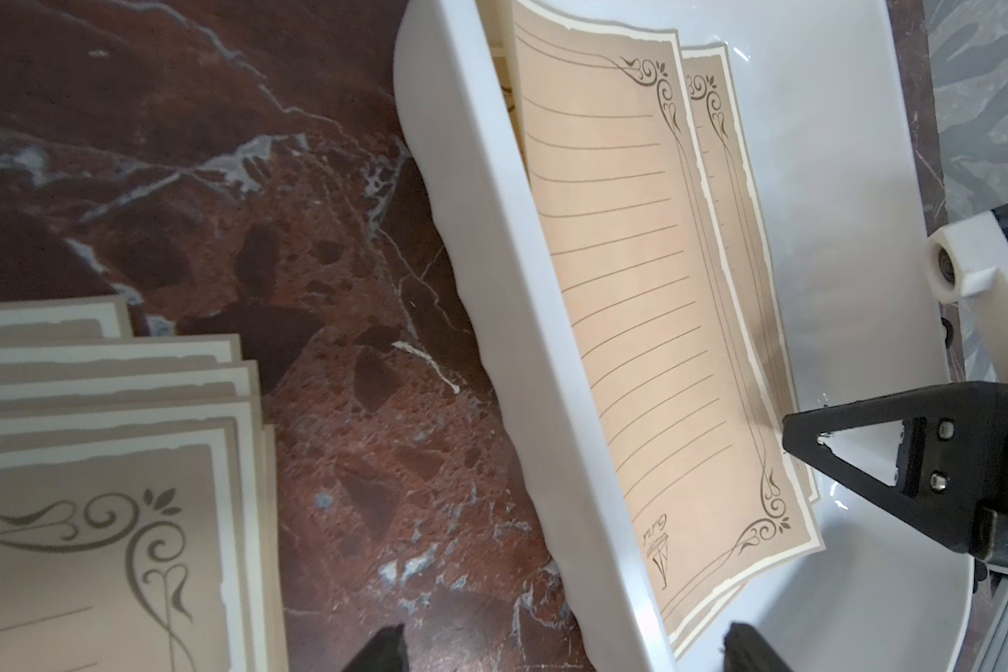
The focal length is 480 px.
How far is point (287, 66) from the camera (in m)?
0.14
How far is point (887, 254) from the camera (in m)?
0.25
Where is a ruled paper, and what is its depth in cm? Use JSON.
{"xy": [718, 507], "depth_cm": 24.6}
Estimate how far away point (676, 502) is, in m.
0.23
